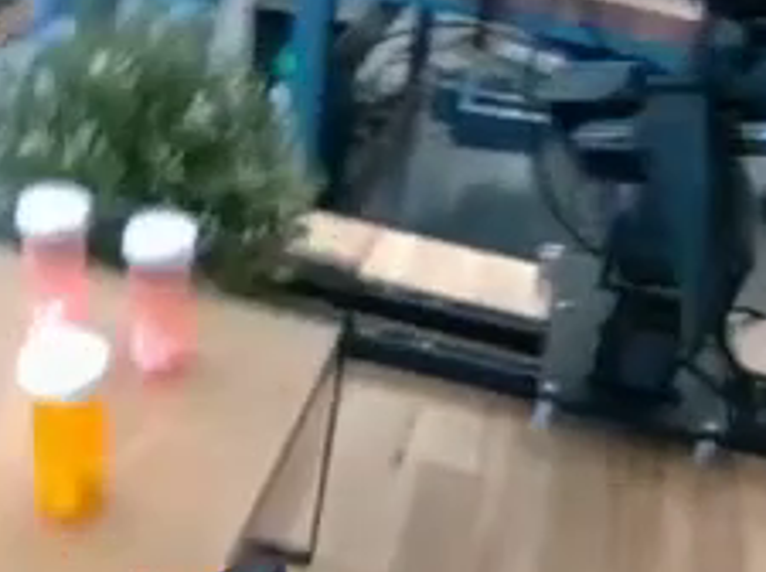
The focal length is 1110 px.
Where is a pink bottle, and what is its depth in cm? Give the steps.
Position in the image: (158, 229)
Opposite edges: (160, 209), (160, 372)
Apparent size = 372 - 209 = 163 px
Real size ≈ 6.6 cm
Depth = focal length × real size / apparent size = 1110 × 6.6 / 163 = 44.9 cm
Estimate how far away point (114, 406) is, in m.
0.427
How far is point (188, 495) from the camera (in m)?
0.396
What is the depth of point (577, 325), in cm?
75.9
